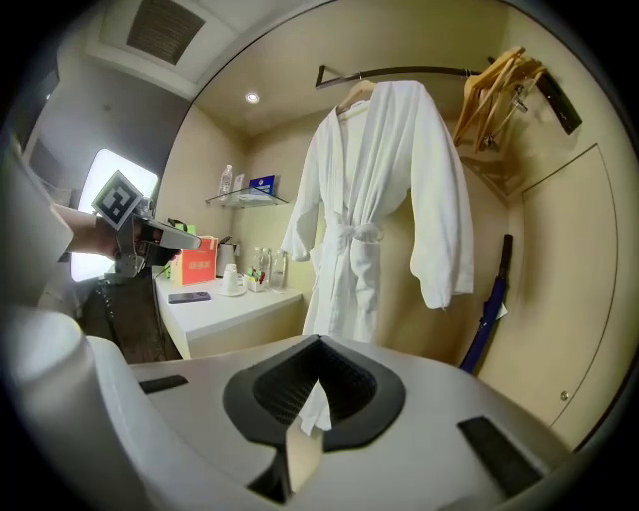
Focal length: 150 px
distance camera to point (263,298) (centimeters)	63.9
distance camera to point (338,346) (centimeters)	9.0
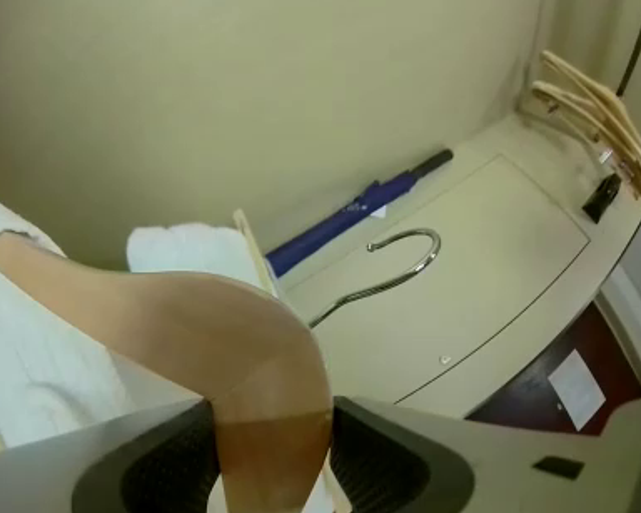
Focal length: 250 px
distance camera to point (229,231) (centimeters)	34.9
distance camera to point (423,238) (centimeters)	64.3
